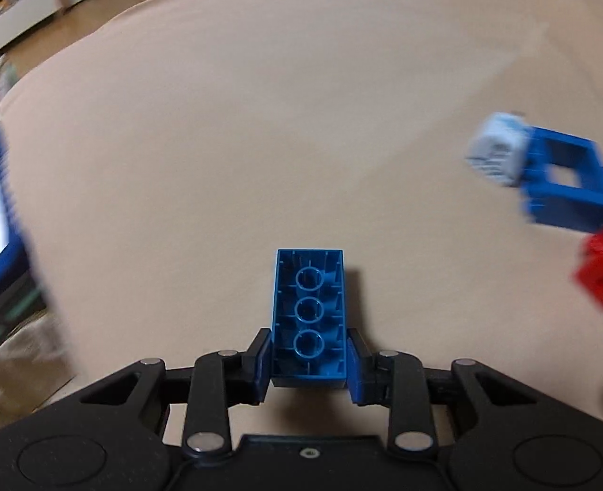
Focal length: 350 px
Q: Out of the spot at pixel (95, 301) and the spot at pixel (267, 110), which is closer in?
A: Of the spot at pixel (95, 301) and the spot at pixel (267, 110), the one in front from the camera's view is the spot at pixel (95, 301).
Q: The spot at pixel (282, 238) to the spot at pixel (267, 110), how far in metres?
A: The spot at pixel (282, 238) and the spot at pixel (267, 110) are 0.122 metres apart.
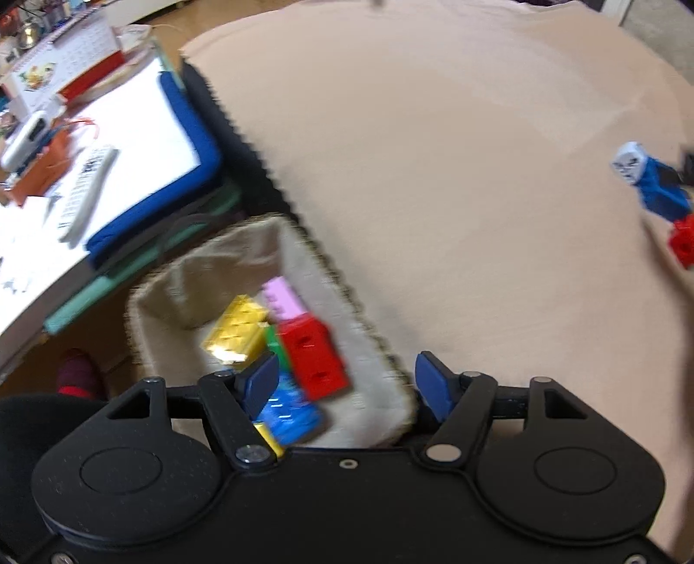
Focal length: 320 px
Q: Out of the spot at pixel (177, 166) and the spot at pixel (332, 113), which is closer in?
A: Of the spot at pixel (177, 166) and the spot at pixel (332, 113), the one in front from the camera's view is the spot at pixel (332, 113).
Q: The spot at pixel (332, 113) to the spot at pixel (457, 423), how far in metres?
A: The spot at pixel (332, 113) and the spot at pixel (457, 423) are 0.300 metres apart.
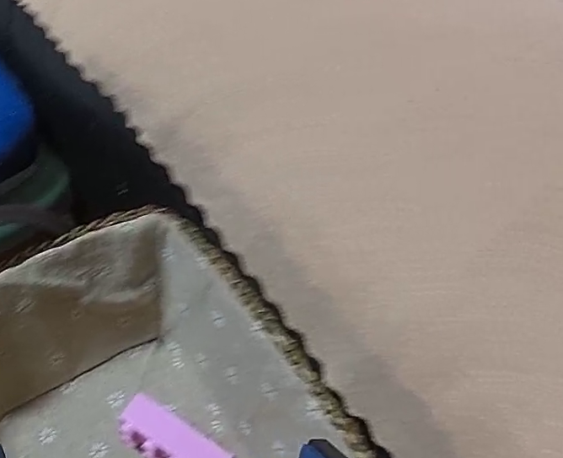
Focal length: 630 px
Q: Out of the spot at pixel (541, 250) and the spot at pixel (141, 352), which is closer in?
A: Of the spot at pixel (541, 250) and the spot at pixel (141, 352), the one in front from the camera's view is the spot at pixel (541, 250).
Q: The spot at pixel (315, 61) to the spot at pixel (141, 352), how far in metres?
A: The spot at pixel (315, 61) and the spot at pixel (141, 352) are 0.198 metres apart.
